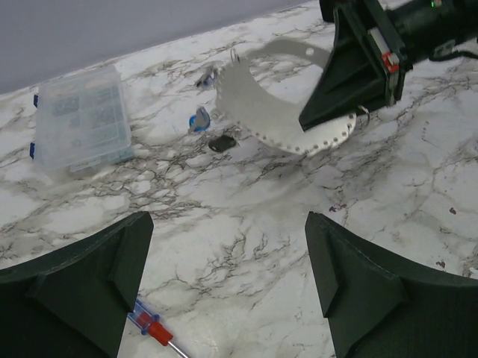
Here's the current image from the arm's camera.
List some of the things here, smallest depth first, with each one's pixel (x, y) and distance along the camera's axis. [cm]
red and blue screwdriver: [148, 321], 30.7 cm
clear plastic organizer box: [81, 124], 45.4 cm
small black part: [222, 143], 46.1 cm
small blue gray part: [199, 121], 47.7 cm

